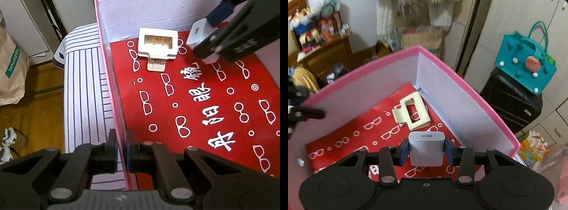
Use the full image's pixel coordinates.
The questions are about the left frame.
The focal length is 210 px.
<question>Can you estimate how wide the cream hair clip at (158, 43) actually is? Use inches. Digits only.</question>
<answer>2.0</answer>
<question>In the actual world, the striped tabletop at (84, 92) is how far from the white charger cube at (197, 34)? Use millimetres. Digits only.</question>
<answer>170</answer>
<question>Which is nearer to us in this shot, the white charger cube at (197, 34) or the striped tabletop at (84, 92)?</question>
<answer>white charger cube</answer>
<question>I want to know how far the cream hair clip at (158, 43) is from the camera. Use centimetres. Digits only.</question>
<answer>26.0</answer>
